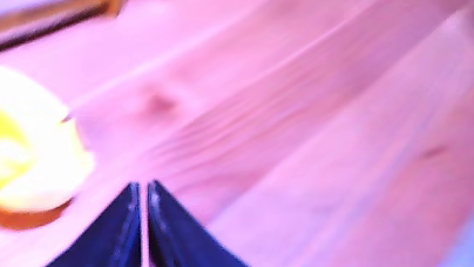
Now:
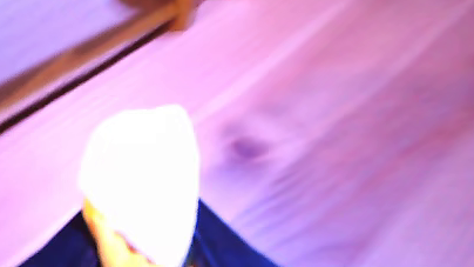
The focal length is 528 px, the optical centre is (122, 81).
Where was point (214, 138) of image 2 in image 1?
[137, 92]
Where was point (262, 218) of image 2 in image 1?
[171, 151]
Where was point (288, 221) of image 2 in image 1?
[193, 154]
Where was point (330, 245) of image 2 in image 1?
[226, 174]
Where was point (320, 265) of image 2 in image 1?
[217, 187]
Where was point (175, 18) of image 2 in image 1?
[108, 2]
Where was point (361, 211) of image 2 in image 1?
[252, 153]
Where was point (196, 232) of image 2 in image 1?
on the gripper
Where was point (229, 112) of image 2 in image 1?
[150, 75]
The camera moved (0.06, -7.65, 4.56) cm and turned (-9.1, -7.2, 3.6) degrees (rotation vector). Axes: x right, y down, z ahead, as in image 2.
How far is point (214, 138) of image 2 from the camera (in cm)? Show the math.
Same point in image 1: (137, 92)
Lens distortion: small
With the camera's turn undone = (137, 92) rotated by (9.1, 7.2, -3.6) degrees = (203, 4)
Shift in y = 4 − 138 = -134 px
Pixels from centre = 4 − 81 = -77 px
Depth = (focal length × move down − pixels from centre × move ahead) / shift = (528 × (-7.65) − (-77) × 4.56) / (-134) = (-4039.2 − (-351.12)) / (-134) = -3688.08 / (-134) = 27.5 cm
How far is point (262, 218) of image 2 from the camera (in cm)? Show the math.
Same point in image 1: (171, 151)
Lens distortion: small
With the camera's turn undone = (171, 151) rotated by (9.1, 7.2, -3.6) degrees = (240, 62)
Shift in y = 62 − 218 = -156 px
Pixels from centre = 62 − 81 = -19 px
Depth = (focal length × move down − pixels from centre × move ahead) / shift = (528 × (-7.65) − (-19) × 4.56) / (-156) = (-4039.2 − (-86.64)) / (-156) = -3952.56 / (-156) = 25.3 cm
